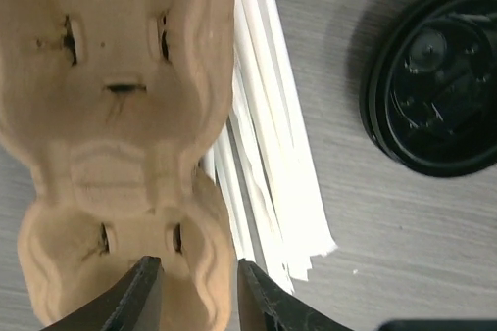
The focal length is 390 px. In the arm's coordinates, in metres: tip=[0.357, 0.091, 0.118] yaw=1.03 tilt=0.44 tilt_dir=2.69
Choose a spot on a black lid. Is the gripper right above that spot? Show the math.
Black lid: pixel (439, 95)
Where the gripper would land: (201, 225)
Gap right in the image ≈ 0.121 m
Gap up in the image ≈ 0.054 m
Image right, in the arm's axes = (cos(yaw), sin(yaw)) = (cos(1.03), sin(1.03)) = (0.515, 0.857)
Image up, in the arm's axes = (-sin(yaw), cos(yaw)) = (-0.857, 0.515)
Move = gap right · image right + gap up · image up = 0.121 · (0.515, 0.857) + 0.054 · (-0.857, 0.515) = (0.016, 0.132) m
Goal = tip + move = (0.357, 0.091) + (0.016, 0.132) = (0.373, 0.223) m
Length of the move = √(0.016² + 0.132²) = 0.133 m
Lined up (within 0.02 m)? 0.133 ≥ 0.02, so no
